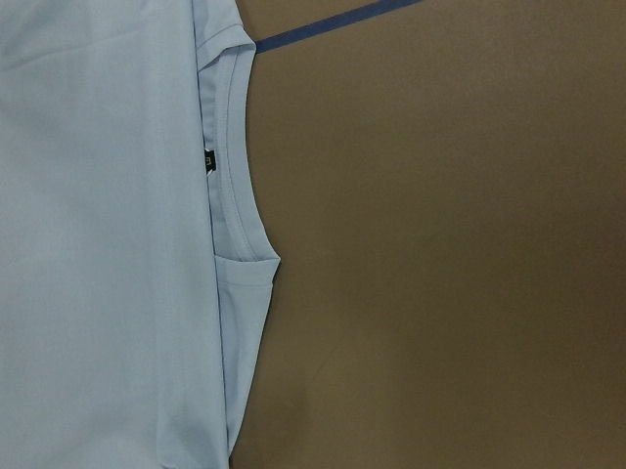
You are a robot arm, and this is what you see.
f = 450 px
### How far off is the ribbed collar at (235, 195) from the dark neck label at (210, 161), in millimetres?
33 mm

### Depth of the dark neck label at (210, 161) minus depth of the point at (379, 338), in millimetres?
46 mm

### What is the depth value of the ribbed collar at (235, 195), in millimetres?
327 mm

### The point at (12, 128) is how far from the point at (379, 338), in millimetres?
360 mm

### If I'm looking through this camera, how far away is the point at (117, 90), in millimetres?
366 mm

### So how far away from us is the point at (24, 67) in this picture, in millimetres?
396 mm

